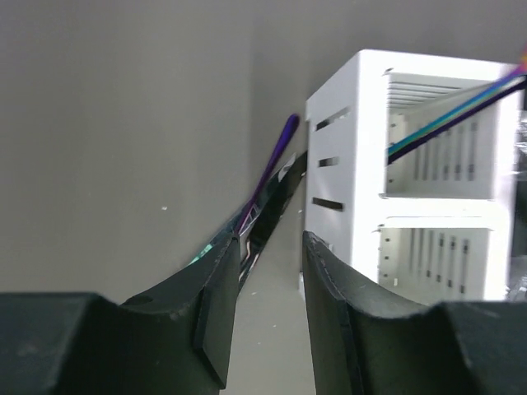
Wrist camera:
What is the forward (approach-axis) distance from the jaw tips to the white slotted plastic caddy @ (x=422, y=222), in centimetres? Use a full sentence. Only counting the approach direction, the white slotted plastic caddy @ (x=422, y=222) is forward of the fingertip plane by 3 cm.
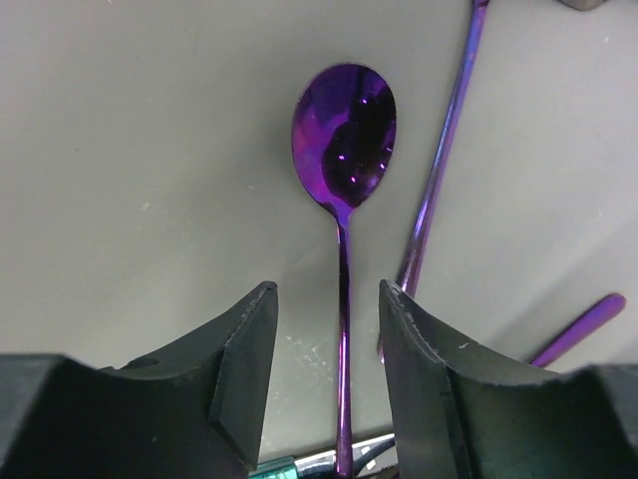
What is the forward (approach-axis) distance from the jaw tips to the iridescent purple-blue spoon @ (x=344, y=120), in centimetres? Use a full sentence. Only counting the approach direction, the iridescent purple-blue spoon @ (x=344, y=120) is forward of the fingertip plane by 3 cm.
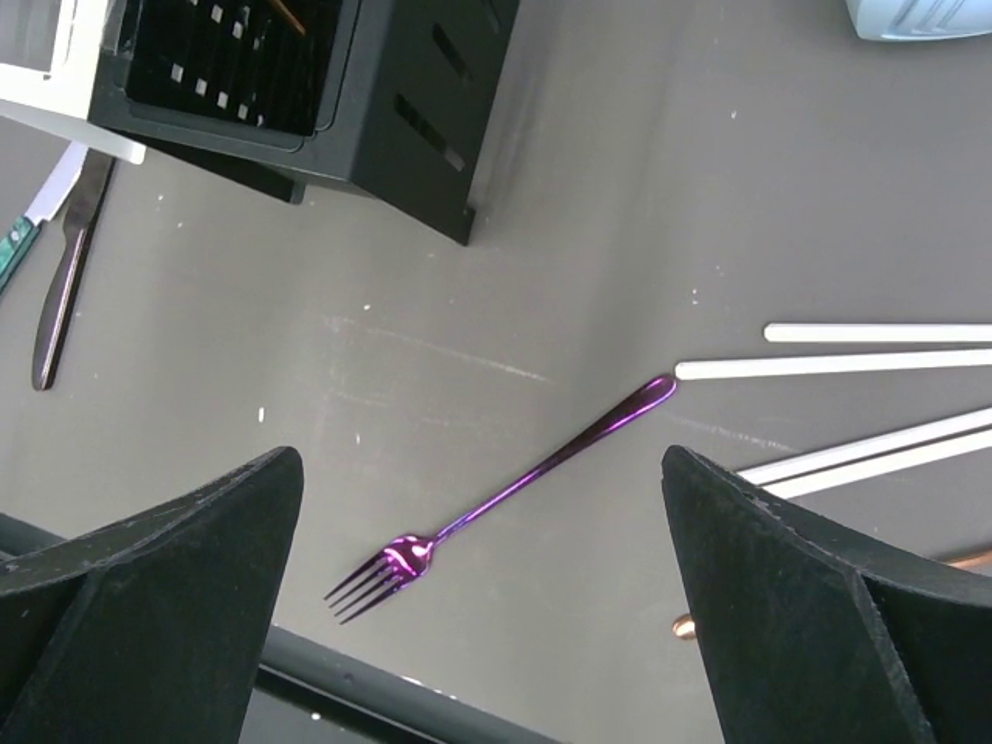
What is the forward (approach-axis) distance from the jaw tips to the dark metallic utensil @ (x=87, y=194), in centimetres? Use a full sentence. Only counting the approach direction, the dark metallic utensil @ (x=87, y=194) is forward of the fingertip plane by 24 cm.
